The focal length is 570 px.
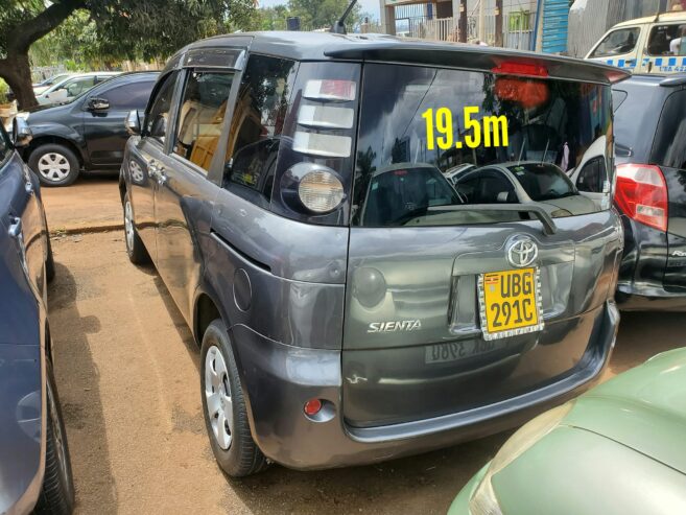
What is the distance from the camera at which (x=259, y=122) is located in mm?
2219

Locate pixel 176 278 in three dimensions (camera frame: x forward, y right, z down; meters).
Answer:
(3.27, -0.95, 0.12)

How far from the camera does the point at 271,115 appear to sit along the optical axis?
212 cm

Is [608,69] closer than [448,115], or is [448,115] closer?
[448,115]

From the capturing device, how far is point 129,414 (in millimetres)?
3041

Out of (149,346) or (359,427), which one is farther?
(149,346)

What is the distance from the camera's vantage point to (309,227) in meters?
1.95

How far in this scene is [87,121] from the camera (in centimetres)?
830

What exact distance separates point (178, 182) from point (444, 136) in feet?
5.30

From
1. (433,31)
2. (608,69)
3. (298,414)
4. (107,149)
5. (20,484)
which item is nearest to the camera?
(20,484)

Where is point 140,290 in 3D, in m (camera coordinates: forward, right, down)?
(4.68, -1.66, 0.27)

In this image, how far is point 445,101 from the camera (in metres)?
2.05

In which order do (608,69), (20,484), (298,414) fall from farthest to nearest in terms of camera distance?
(608,69), (298,414), (20,484)

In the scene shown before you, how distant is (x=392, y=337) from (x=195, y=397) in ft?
5.34

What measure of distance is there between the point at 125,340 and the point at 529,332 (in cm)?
275

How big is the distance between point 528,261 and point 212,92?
1763 mm

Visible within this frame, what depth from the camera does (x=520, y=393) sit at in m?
2.37

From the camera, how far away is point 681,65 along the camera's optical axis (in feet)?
33.2

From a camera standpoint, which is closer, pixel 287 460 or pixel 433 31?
pixel 287 460

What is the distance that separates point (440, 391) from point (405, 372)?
0.60ft

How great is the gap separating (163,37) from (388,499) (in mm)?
12249

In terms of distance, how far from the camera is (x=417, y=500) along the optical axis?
2.47 meters

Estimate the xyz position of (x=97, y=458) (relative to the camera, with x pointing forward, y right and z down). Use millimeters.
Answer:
(2695, -1155, 944)
